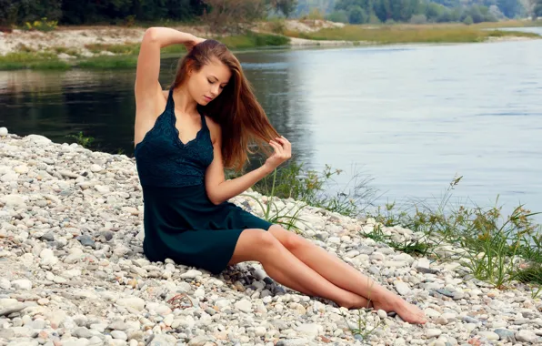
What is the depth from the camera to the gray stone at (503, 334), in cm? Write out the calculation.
Edges: (493, 331), (515, 336)
Actual span parallel to the image plane ≈ 12.7 cm
Span in pixels = √((515 − 493)² + (336 − 331)²) = 23 px
Focal length ≈ 820 px
Distance = focal length × actual span ÷ span in pixels = 820 × 12.7 ÷ 23 = 452.8 cm
